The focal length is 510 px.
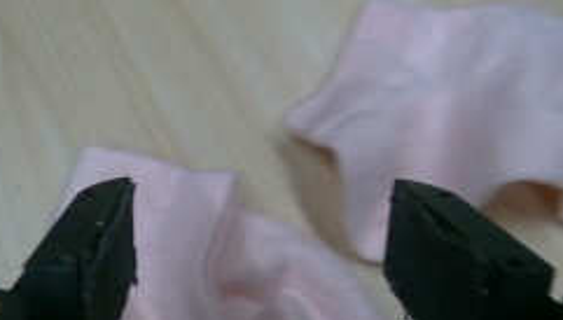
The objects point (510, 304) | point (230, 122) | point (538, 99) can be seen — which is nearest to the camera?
point (510, 304)

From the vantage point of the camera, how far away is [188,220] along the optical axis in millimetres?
155

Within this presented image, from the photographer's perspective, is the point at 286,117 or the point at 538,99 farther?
the point at 286,117

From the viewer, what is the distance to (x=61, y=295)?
0.064m

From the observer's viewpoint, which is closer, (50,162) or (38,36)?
(50,162)

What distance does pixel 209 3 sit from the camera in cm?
19.3

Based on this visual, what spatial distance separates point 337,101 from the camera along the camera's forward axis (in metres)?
0.177

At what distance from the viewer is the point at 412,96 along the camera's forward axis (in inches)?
7.05

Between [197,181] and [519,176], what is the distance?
9.2cm

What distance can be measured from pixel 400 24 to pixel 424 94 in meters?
0.029

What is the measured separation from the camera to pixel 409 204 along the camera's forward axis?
0.308 feet

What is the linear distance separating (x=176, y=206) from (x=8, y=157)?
0.214 ft

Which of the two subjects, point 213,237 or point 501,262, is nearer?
point 501,262

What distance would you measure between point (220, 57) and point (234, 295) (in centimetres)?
8.5

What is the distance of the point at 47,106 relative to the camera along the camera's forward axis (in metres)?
0.175

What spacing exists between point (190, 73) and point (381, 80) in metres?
0.067

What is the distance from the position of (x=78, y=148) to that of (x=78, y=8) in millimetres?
61

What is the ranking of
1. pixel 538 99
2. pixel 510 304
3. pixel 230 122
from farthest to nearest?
pixel 230 122 → pixel 538 99 → pixel 510 304

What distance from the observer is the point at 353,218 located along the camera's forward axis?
0.531ft

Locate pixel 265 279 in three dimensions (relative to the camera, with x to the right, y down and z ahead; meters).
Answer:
(-0.005, 0.036, 0.153)

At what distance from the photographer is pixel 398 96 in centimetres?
17.9

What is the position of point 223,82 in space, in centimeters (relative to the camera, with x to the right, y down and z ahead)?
(-2.1, -2.7, 18.0)

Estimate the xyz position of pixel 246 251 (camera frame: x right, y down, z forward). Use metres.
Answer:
(-0.011, 0.028, 0.155)
